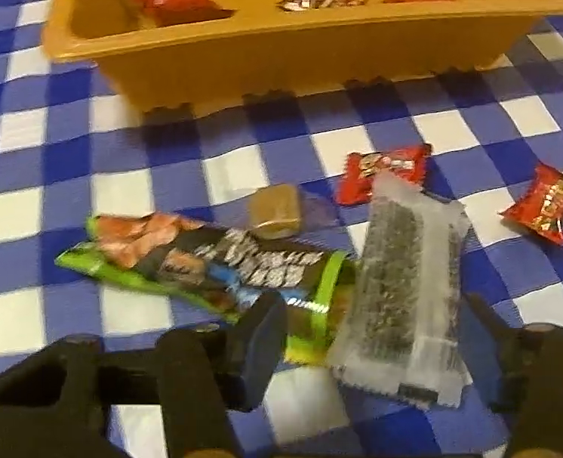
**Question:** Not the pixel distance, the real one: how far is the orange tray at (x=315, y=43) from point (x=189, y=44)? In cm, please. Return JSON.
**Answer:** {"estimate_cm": 6.0}

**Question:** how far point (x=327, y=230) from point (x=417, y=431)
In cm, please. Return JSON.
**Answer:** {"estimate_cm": 9.2}

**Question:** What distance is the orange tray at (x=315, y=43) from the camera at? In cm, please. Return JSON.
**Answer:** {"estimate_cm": 25.3}

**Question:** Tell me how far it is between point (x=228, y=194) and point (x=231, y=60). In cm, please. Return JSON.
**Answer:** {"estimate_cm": 6.2}

